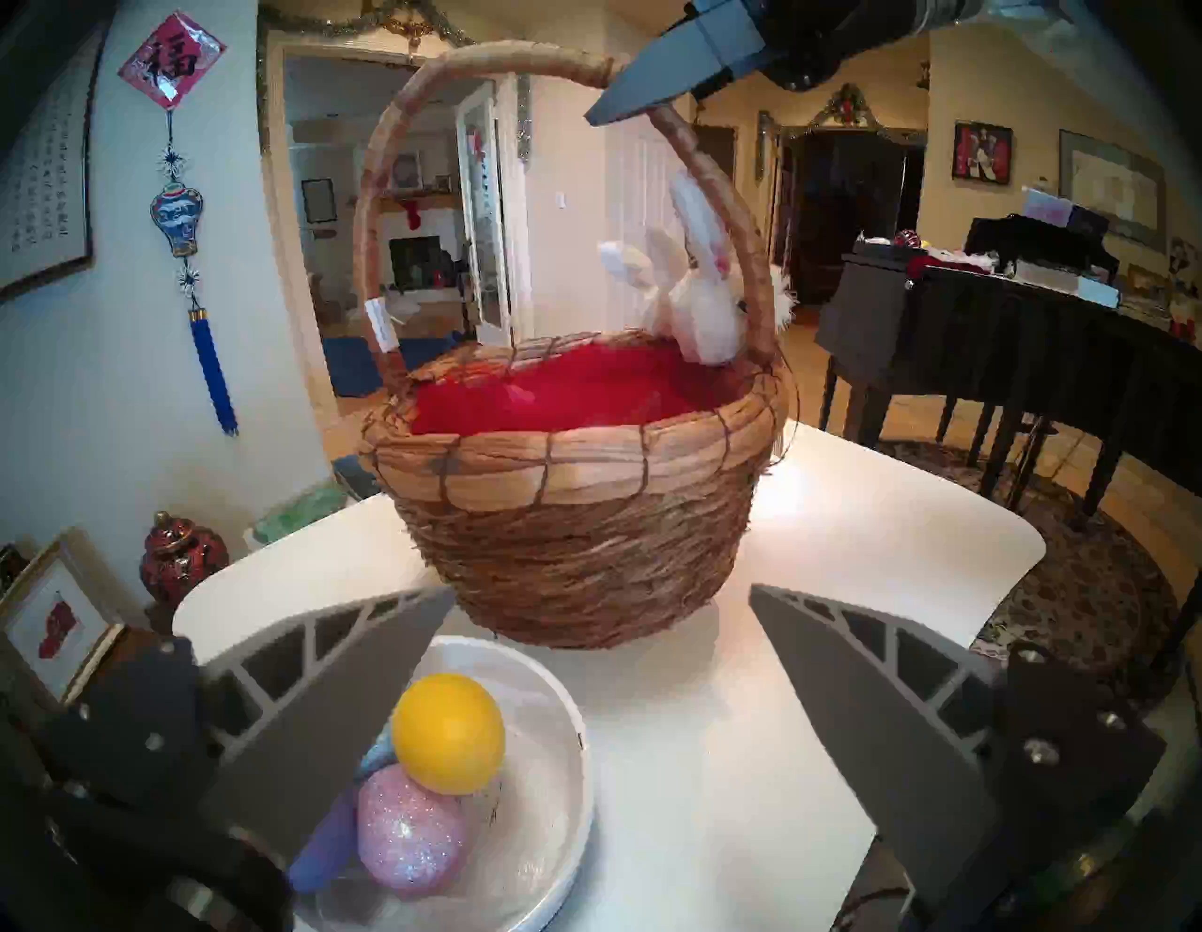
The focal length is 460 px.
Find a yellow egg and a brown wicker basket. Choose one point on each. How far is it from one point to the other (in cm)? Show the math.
Yellow egg: at (448, 729), depth ≈ 15.0 cm
Brown wicker basket: at (590, 535), depth ≈ 18.6 cm
Difference in the image plane ≈ 8.0 cm
Depth difference = 18.6 − 15.0 = 3.6 cm
Total distance = √(difference in the image plane² + depth difference²) = √(8.0² + 3.6²) = 8.8 cm
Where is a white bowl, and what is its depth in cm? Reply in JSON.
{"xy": [532, 820], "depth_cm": 17.8}
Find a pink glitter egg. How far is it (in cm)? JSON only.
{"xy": [411, 827], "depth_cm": 13.9}
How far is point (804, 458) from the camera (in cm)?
48.5
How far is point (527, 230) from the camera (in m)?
3.207
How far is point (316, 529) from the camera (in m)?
0.382
